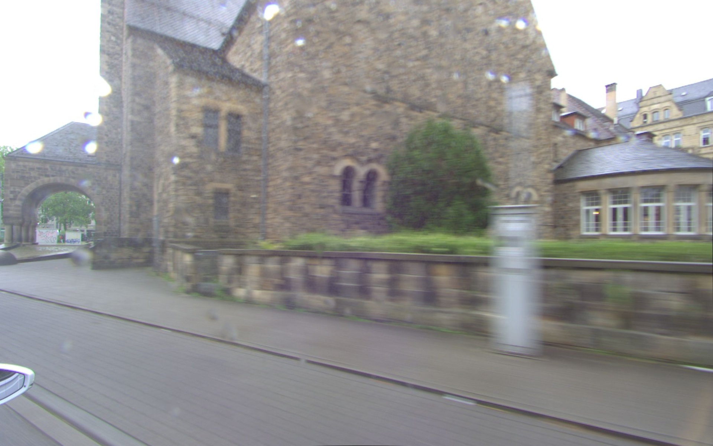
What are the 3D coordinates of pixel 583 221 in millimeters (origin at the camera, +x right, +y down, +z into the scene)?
(13981, -475, 22500)

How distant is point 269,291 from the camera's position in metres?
7.35

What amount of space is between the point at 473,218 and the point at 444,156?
230 centimetres

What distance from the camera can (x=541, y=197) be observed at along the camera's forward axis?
2027 centimetres

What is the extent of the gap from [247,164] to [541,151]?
1600 centimetres

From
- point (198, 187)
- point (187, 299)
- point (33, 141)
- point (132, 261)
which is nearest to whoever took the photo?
point (187, 299)

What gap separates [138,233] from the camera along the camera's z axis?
56.5ft

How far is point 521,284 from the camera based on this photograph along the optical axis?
4.36 m

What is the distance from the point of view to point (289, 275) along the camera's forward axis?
23.3ft

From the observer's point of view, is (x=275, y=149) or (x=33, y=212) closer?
(x=275, y=149)

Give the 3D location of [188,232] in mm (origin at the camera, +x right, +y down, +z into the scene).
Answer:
(-5735, 75, 12372)

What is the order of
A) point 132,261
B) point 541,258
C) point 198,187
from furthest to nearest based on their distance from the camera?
point 132,261, point 198,187, point 541,258

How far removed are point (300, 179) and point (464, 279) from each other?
7.96 m

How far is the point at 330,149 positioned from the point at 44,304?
8.71 m

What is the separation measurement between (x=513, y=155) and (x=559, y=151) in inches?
381

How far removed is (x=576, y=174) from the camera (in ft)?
74.9

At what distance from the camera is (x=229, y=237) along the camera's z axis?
43.1ft

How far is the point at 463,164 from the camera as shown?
40.4ft

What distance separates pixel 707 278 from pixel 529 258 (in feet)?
5.84

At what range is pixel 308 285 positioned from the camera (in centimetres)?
693

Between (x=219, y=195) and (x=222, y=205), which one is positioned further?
(x=222, y=205)

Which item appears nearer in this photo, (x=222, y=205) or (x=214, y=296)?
(x=214, y=296)

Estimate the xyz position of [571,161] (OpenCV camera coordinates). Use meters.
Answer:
(15.06, -4.61, 25.60)
